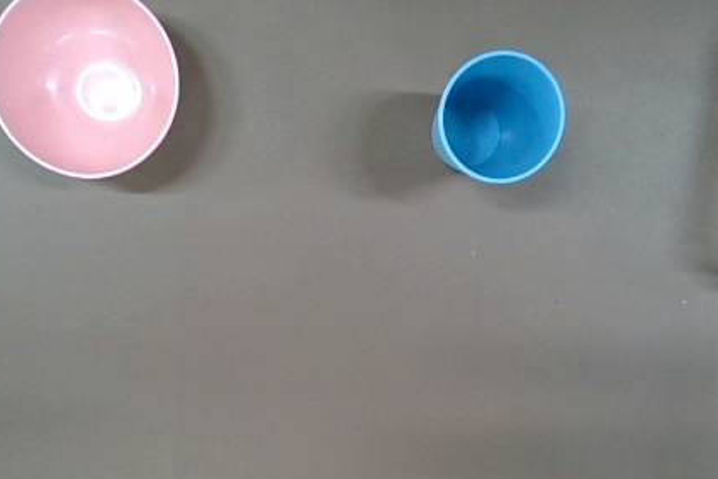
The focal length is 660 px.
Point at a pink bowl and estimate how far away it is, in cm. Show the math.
Pixel: (80, 70)
Edges: (15, 144), (148, 11)
Span in pixels = √((148 − 15)² + (144 − 11)²) = 188 px
True span ≈ 13.4 cm
Depth = focal length × true span / span in pixels = 660 × 13.4 / 188 = 47.0 cm
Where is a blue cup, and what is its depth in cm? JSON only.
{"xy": [498, 126], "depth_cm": 51.9}
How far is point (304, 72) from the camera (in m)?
0.514
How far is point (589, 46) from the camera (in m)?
0.516
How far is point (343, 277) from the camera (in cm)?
54.7
